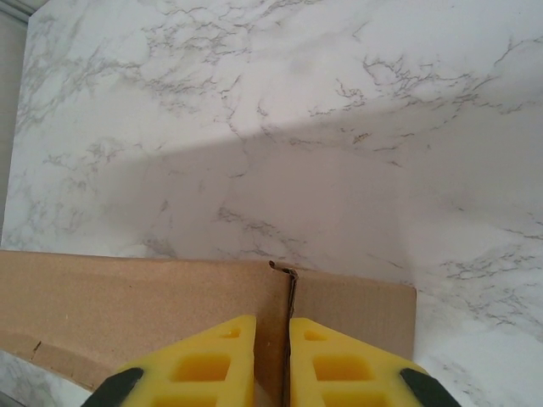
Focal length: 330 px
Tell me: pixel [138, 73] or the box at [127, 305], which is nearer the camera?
The box at [127, 305]

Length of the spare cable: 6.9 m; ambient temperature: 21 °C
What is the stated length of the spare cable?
The stated length of the spare cable is 6.9 m.

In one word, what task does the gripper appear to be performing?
Grasping

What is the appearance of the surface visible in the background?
The surface is white with grey, marble-like veins.

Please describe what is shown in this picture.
Two yellow gripper fingers are positioned at a brown cardboard object on a white surface with grey marble-like veining.

